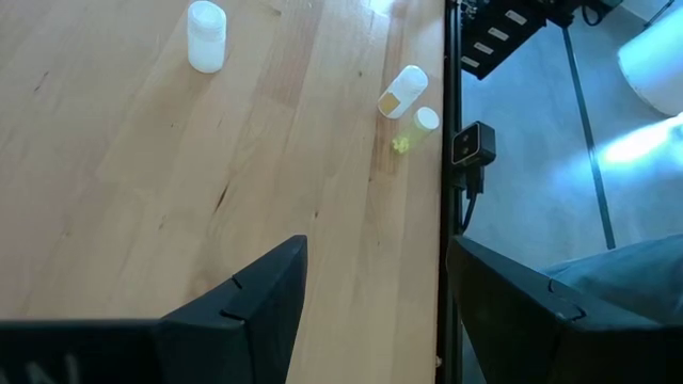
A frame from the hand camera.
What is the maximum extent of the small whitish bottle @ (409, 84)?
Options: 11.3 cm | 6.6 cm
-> 6.6 cm
